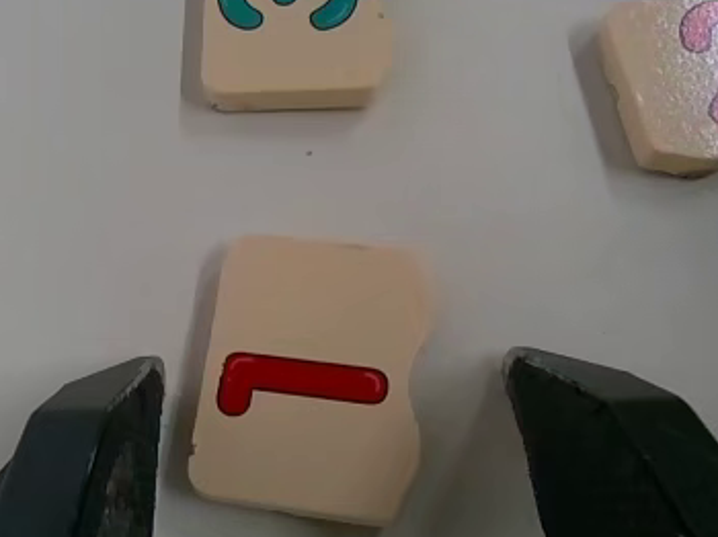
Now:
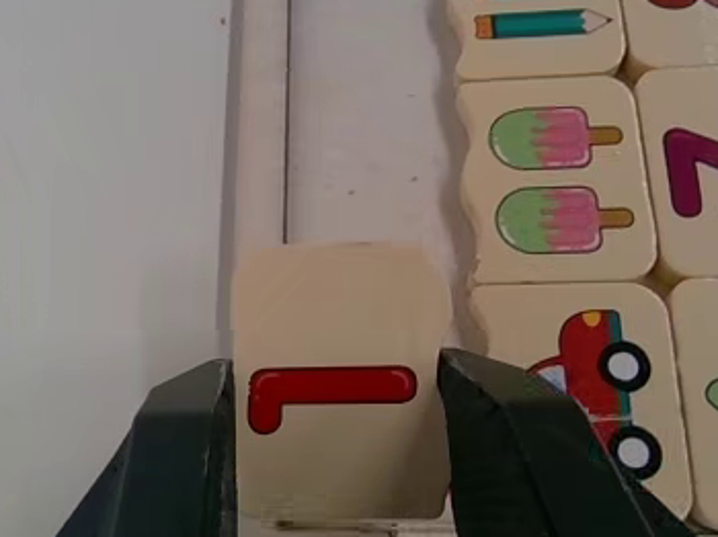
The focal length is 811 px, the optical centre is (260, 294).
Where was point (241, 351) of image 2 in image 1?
moved
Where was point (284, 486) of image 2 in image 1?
moved
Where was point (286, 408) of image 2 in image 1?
moved
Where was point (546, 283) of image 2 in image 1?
out of view
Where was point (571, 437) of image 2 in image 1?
on the gripper
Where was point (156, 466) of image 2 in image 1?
on the gripper
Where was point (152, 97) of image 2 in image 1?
out of view
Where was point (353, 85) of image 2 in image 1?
out of view
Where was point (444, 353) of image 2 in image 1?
on the gripper
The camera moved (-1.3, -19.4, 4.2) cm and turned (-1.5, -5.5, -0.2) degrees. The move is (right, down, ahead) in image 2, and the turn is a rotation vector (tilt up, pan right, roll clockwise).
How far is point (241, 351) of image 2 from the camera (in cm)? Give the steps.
In image 1: it moved, so can't triangulate
Depth ≈ 9.7 cm
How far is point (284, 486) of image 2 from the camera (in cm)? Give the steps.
In image 1: it moved, so can't triangulate
Depth ≈ 9.7 cm
